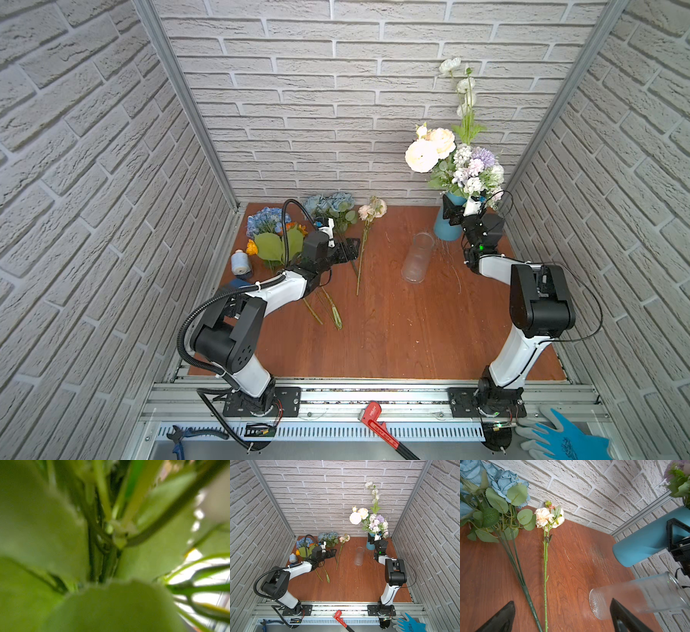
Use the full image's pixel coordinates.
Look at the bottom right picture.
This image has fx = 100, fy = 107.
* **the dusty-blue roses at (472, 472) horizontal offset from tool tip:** left 0.147 metres
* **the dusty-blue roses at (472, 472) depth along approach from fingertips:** 0.137 metres
